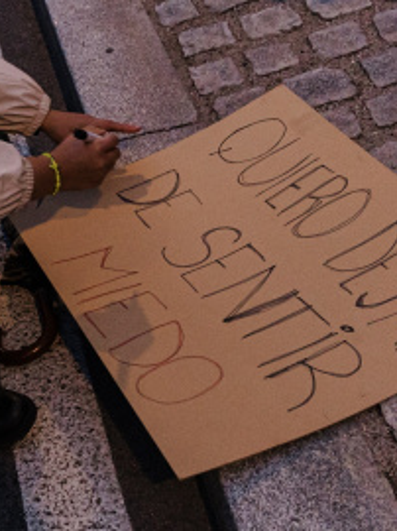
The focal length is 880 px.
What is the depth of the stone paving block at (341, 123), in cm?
249.7
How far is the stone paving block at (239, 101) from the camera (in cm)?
268.0
